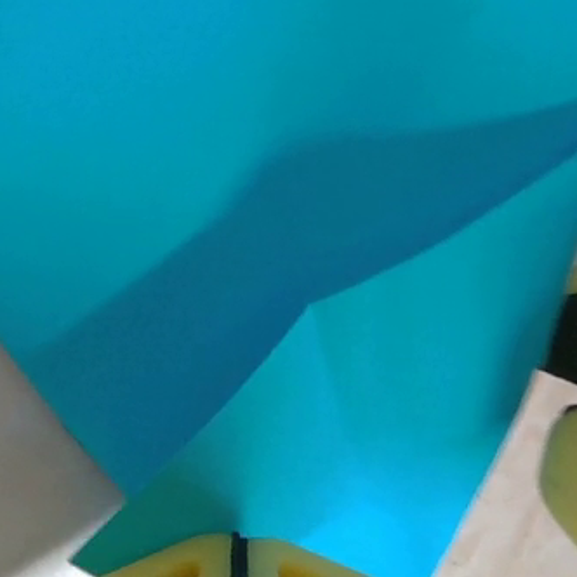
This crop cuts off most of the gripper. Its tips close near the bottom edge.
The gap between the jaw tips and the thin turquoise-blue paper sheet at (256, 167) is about 0.058 m.
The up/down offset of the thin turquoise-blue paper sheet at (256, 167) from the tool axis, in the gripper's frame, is 0.048 m up.
